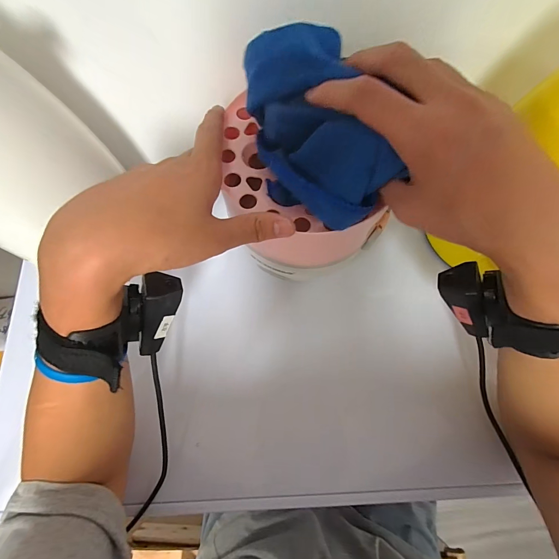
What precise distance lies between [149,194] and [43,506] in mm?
243

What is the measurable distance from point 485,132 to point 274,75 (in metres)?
0.146

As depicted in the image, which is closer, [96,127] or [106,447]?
[106,447]

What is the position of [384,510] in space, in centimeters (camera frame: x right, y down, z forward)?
(14.7, 32.5, 43.7)

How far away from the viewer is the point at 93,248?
17.2 centimetres

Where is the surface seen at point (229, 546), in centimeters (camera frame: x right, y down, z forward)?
(-6.9, 36.6, 42.8)

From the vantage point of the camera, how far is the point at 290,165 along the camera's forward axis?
0.792 feet

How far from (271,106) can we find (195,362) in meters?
0.287

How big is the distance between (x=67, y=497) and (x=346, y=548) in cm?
34.7

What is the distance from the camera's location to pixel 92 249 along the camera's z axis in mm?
172

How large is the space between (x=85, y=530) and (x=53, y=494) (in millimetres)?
37

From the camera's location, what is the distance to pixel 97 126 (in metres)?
0.351

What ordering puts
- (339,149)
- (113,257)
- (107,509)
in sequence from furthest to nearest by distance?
(107,509) → (339,149) → (113,257)

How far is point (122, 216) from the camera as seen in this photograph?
7.03 inches

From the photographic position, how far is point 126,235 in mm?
178

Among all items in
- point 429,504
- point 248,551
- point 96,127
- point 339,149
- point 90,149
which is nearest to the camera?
point 339,149

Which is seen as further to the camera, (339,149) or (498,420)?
(498,420)

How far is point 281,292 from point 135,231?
25.2cm

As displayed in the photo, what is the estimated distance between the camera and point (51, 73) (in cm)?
28.8

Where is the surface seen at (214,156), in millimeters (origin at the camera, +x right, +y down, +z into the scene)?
(-49, -92, 232)

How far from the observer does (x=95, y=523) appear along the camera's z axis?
0.241 m

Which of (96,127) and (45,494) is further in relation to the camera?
(96,127)

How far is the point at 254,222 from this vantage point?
0.230 meters
